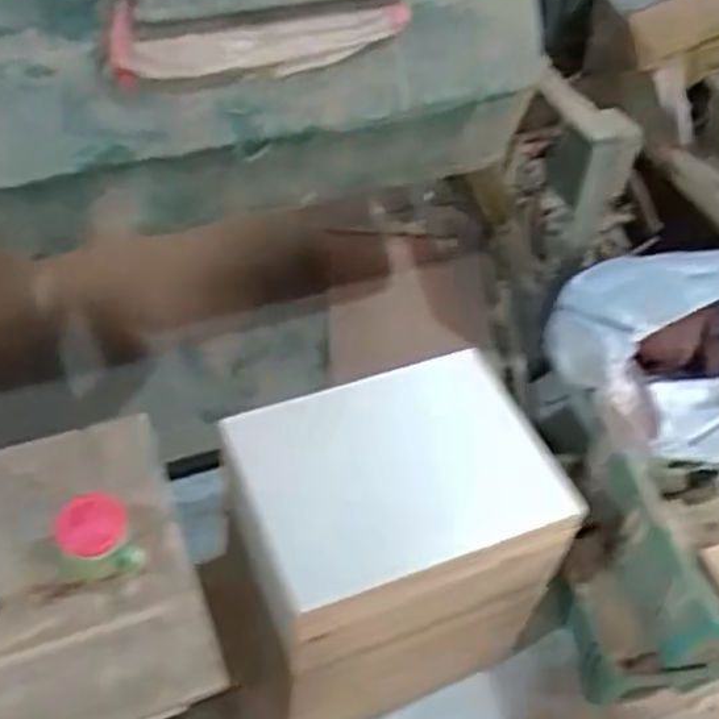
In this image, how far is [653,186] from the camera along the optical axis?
6.087 feet

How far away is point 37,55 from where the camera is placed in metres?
1.085

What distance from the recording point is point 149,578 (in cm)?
104.3

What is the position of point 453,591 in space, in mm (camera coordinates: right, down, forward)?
(126, 312, 1170)

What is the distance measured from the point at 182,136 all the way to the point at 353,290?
0.723m

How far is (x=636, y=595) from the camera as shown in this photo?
4.279 ft

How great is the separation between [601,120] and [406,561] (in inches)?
33.32

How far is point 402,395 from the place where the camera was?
4.096 ft

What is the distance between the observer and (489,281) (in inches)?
77.11

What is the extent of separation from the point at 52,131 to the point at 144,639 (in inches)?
26.92

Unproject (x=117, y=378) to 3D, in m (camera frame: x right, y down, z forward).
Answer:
(-0.478, 0.038, 1.660)

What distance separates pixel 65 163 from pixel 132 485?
46.2cm

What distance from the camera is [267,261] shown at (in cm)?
206.6

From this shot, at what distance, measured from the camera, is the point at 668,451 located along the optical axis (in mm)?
1343

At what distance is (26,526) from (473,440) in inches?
24.55

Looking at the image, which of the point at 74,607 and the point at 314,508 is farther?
the point at 314,508

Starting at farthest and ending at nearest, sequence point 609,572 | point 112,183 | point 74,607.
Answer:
point 609,572, point 112,183, point 74,607

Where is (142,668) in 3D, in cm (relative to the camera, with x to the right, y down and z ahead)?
(-24.4, 34.7, 96.4)

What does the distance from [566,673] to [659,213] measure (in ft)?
3.199

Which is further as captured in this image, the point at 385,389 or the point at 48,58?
the point at 385,389

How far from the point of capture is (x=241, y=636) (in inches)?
56.80

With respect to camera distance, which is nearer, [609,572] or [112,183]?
[112,183]

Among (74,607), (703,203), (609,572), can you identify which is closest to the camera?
(74,607)
